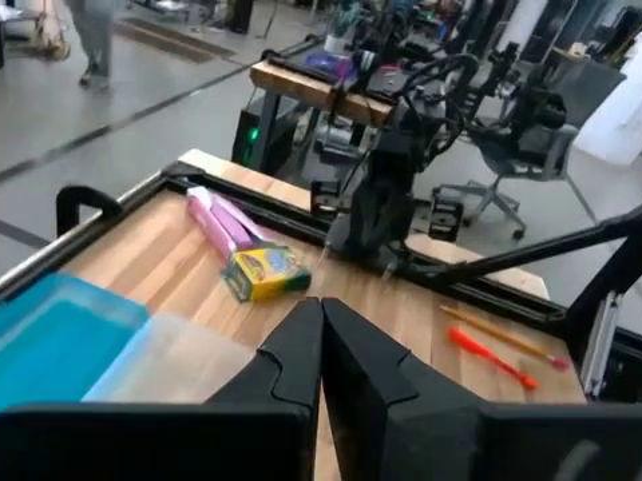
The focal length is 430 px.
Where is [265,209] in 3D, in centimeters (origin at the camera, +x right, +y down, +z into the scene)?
(-10.4, -5.8, 79.5)

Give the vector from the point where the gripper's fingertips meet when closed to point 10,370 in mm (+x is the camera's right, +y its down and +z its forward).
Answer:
(-311, 110, 294)

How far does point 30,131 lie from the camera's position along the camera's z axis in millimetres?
2510

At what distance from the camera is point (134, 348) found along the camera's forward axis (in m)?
0.48

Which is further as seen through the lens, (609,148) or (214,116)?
(609,148)

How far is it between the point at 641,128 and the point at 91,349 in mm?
5669

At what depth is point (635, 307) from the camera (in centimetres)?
277.6

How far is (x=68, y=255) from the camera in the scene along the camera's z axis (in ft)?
1.81

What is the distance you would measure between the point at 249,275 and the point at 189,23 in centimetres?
591.6

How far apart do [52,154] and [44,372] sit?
2.42 metres

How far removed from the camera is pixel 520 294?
78.5cm

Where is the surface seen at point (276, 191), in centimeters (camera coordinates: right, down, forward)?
(-9.0, -9.7, 85.8)

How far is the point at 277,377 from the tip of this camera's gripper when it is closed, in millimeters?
47

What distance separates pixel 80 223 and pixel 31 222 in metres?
1.60

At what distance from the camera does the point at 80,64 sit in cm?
360.8

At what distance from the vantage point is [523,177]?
292.4cm

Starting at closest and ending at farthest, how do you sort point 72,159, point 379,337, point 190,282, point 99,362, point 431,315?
point 379,337 < point 99,362 < point 190,282 < point 431,315 < point 72,159

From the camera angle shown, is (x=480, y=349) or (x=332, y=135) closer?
(x=480, y=349)

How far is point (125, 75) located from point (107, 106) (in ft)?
2.49

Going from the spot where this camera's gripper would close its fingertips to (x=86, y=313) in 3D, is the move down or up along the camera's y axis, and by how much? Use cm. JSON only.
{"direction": "down", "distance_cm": 6.6}

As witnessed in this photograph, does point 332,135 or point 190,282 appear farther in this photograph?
point 332,135

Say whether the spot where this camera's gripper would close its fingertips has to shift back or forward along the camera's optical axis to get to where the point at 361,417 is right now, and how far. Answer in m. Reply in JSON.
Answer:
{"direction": "back", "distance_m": 0.040}

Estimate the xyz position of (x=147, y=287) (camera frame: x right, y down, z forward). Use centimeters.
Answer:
(-23.2, 6.4, 56.2)

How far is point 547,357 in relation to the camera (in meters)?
0.69

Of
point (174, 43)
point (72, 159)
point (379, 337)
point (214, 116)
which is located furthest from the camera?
point (174, 43)

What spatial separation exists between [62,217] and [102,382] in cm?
32.6

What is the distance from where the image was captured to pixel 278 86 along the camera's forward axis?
172.1 cm
